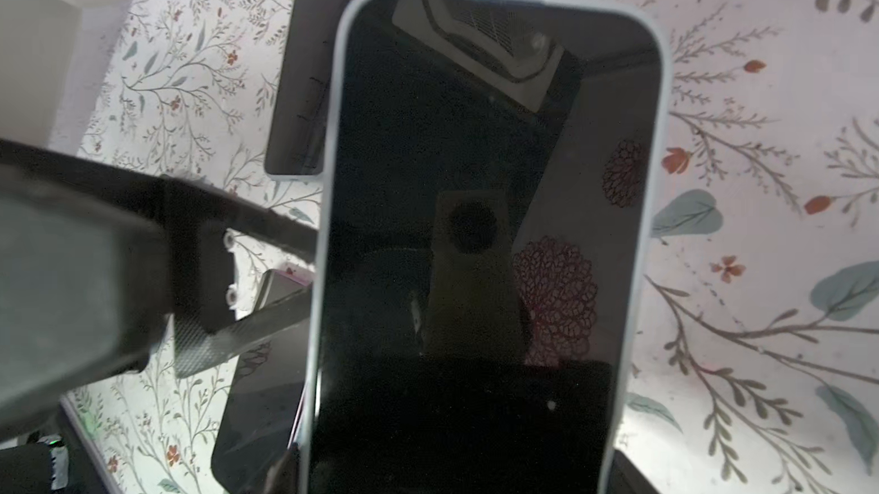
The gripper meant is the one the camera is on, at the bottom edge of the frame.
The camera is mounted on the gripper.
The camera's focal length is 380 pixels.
Do we move right or left to line up with the phone located at [496, 138]? Reply in plain English. In this image, the phone located at [496, 138] sits on the gripper's right.
Estimate the distance from the camera to the phone located at [496, 138]. (in cm) Reply in plain English. The phone located at [496, 138] lies at roughly 8.4 cm from the camera.
